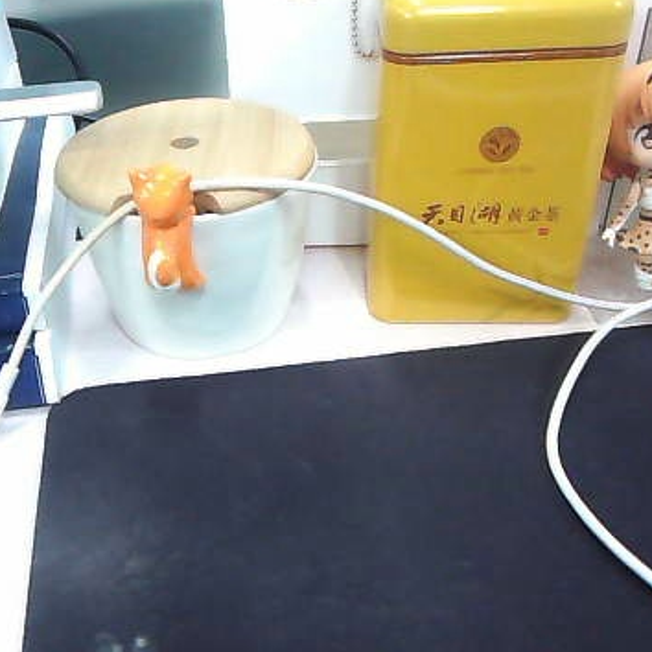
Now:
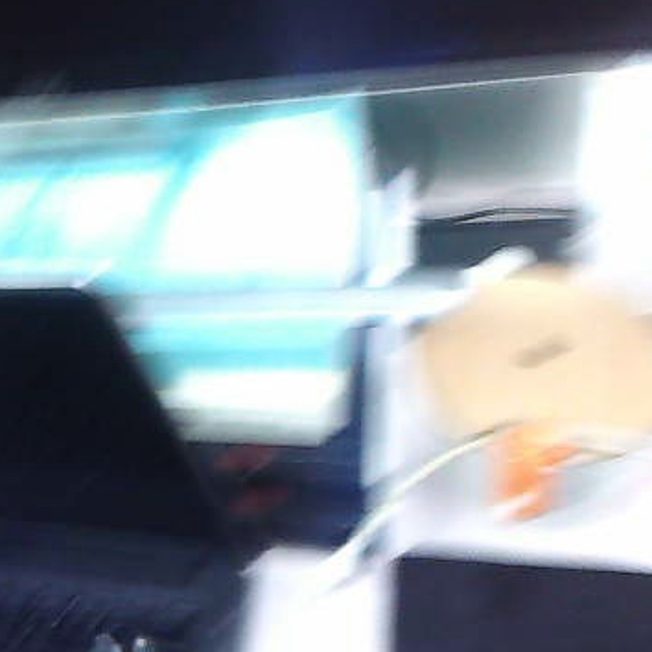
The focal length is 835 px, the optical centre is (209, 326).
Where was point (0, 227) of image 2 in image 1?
out of view
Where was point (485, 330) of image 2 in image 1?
[132, 135]
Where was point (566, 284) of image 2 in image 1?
[210, 100]
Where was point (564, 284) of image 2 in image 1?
[208, 101]
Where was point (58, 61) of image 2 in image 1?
out of view
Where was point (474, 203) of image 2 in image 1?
hidden
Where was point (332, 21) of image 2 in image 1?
out of view
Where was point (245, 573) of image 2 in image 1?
out of view
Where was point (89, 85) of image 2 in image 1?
out of view
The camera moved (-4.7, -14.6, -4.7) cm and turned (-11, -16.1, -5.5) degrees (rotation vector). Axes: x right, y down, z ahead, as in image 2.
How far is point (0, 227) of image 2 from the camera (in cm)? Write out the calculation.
Match in image 1: out of view, so can't triangulate
Estimated depth: about 44.7 cm
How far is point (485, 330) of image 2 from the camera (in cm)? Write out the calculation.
Match in image 1: (132, 135)
Lens distortion: small
Corrected for the turn = (132, 135) rotated by (11, 16.1, 5.5) degrees = (401, -45)
Parallax in y = -45 - 330 = -375 px
Pixels from centre = -45 - 326 = -371 px
Depth = (focal length * move down - pixels from centre * move ahead) / parallax = (835 * (-14.6) - (-371) * (-4.7)) / (-375) = (-12191 - 1743.7) / (-375) = -13934.7 / (-375) = 37.2 cm
